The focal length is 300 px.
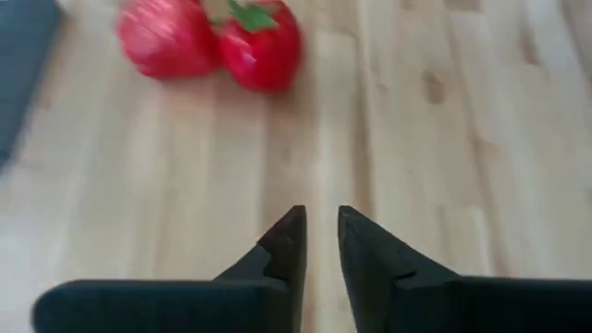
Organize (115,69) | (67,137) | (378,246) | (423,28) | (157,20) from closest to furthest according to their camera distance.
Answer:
1. (378,246)
2. (157,20)
3. (67,137)
4. (115,69)
5. (423,28)

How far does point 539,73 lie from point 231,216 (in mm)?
317

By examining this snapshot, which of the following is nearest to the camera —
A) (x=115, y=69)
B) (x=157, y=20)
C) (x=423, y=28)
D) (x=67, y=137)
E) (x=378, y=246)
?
(x=378, y=246)

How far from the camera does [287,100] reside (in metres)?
0.257

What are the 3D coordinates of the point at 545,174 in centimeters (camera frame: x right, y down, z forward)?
(20.8, 0.4, 25.0)

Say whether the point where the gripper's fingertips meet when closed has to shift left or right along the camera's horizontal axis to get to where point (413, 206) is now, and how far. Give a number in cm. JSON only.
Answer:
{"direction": "right", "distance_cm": 7.9}

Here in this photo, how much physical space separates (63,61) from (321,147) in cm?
23.5

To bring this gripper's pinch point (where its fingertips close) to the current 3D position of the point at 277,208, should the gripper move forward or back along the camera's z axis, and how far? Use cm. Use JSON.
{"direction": "forward", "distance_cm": 11.5}

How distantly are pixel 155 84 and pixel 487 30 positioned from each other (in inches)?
12.81

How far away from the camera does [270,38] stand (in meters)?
0.205

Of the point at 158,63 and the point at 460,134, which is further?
the point at 460,134

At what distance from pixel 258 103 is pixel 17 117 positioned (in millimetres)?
181

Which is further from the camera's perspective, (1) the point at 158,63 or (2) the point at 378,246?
(1) the point at 158,63

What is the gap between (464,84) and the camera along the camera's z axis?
0.907 feet

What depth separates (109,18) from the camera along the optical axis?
276 millimetres

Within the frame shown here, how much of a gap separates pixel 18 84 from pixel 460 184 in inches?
13.69

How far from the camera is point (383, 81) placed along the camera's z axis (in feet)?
0.889

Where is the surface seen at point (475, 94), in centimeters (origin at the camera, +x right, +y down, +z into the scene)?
(16.3, -6.8, 27.3)

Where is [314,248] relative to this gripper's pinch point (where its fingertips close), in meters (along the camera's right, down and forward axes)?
(0.001, 0.038, 0.107)

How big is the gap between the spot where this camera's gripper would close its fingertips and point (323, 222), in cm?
11.6

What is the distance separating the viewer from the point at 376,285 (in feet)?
0.226

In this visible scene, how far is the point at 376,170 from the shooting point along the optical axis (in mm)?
240

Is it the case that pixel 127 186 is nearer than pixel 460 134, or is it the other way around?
pixel 127 186

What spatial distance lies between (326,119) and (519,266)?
185mm

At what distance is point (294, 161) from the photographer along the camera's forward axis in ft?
0.782

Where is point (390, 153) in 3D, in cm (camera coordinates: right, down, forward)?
(7.6, -1.3, 24.6)

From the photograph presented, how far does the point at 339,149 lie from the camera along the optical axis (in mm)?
245
